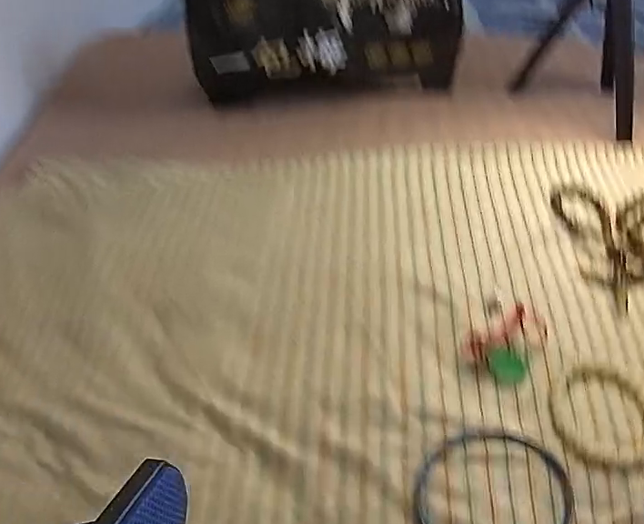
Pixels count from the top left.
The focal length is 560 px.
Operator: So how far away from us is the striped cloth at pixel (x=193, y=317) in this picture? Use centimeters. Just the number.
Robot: 30.2
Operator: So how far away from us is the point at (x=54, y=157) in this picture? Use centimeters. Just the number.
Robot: 43.8
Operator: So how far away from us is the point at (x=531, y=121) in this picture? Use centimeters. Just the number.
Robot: 45.3
